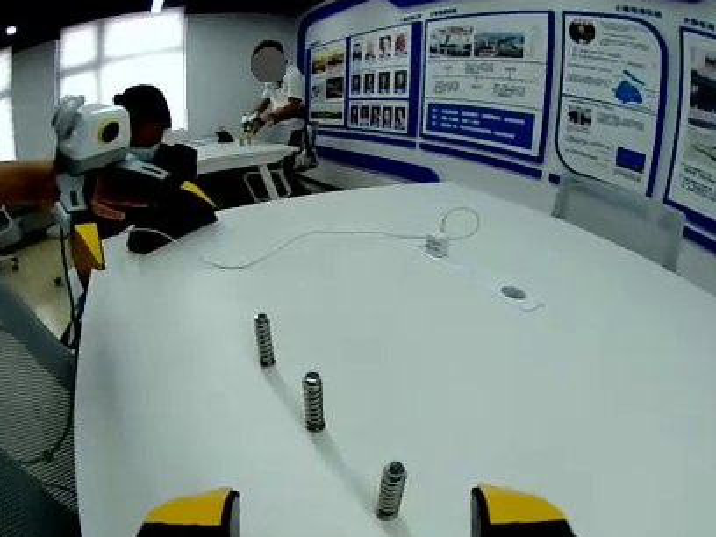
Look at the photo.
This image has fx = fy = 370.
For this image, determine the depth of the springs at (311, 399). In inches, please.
10.8 inches
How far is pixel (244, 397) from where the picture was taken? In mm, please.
321 millimeters
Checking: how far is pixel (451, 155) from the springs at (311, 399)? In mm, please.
2802 millimeters
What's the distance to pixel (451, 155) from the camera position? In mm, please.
2774 millimeters
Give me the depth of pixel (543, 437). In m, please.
0.278 meters
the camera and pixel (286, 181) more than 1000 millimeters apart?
yes
